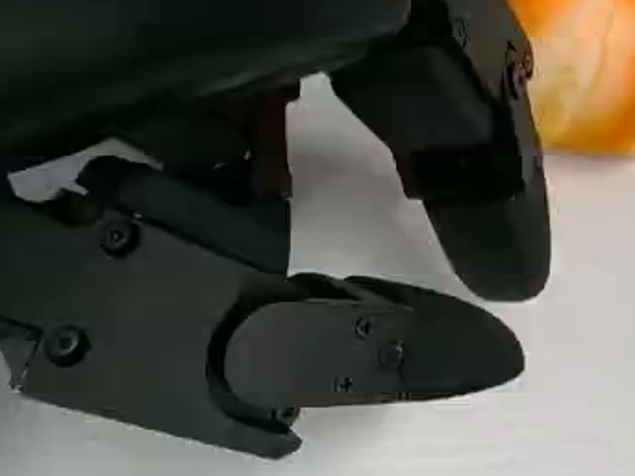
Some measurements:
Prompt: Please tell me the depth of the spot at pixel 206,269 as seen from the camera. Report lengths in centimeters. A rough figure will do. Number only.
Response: 9

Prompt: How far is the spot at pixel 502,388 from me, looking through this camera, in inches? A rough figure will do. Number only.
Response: 7

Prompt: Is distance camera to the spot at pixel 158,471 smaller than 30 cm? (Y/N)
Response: Y

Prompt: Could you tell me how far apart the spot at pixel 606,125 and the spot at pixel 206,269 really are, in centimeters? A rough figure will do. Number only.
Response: 13

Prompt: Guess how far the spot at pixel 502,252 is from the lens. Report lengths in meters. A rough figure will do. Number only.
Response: 0.14

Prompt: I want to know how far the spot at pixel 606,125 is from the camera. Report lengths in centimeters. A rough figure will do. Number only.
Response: 18

